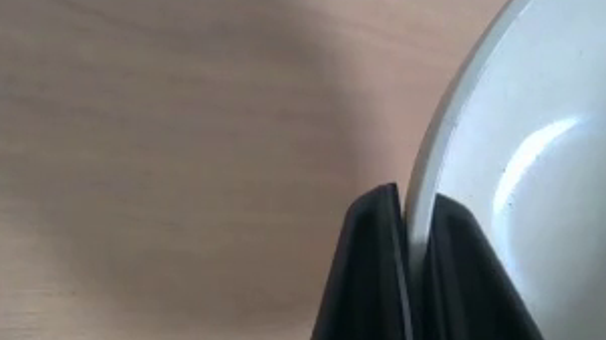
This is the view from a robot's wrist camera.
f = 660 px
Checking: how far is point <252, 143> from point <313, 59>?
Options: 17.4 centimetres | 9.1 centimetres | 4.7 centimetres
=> 4.7 centimetres
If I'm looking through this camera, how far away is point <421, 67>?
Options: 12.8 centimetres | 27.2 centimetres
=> 27.2 centimetres
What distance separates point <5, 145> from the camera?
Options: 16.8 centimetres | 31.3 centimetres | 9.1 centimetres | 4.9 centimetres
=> 16.8 centimetres
